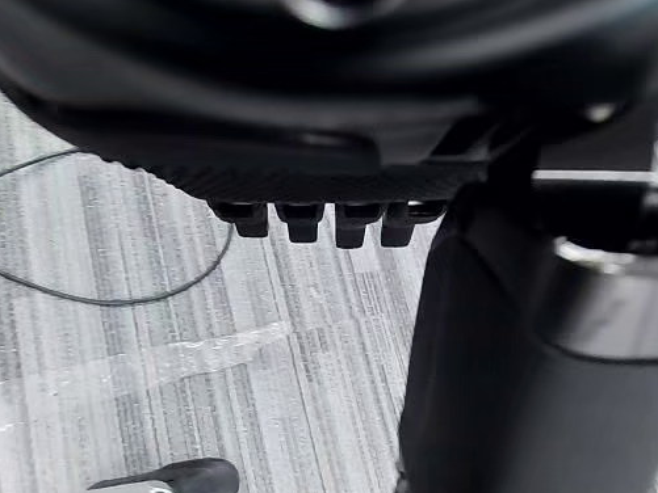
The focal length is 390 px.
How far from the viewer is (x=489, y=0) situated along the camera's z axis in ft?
0.137

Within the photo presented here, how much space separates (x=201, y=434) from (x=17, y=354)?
27.2 centimetres

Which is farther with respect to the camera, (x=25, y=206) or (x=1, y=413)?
(x=25, y=206)

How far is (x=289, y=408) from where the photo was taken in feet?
1.944

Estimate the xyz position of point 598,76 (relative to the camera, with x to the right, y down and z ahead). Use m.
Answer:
(0.028, -0.018, 0.044)

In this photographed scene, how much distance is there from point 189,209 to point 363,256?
1.006 ft

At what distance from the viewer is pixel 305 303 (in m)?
0.655

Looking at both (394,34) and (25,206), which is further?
(25,206)

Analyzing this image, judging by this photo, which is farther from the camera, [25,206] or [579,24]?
[25,206]

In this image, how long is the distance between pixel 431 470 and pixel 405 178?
4.3 cm

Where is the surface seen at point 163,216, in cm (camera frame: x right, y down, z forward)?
(-26.5, -4.5, 63.8)

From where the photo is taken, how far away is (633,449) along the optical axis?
0.130 ft

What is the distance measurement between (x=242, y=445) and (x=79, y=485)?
21.5 cm

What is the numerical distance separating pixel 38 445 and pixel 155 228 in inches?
13.31

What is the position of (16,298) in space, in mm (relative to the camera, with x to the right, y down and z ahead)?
(-438, 74, 545)

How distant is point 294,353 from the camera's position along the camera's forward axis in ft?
2.045

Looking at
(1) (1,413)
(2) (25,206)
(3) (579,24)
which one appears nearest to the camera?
(3) (579,24)

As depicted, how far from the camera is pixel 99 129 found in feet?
0.183

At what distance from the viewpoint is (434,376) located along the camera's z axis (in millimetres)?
51

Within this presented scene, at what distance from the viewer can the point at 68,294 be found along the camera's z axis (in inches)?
22.16

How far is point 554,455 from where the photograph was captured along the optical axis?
0.134ft

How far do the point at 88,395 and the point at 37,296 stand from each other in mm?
158

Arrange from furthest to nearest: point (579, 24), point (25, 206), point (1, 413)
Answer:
point (25, 206), point (1, 413), point (579, 24)
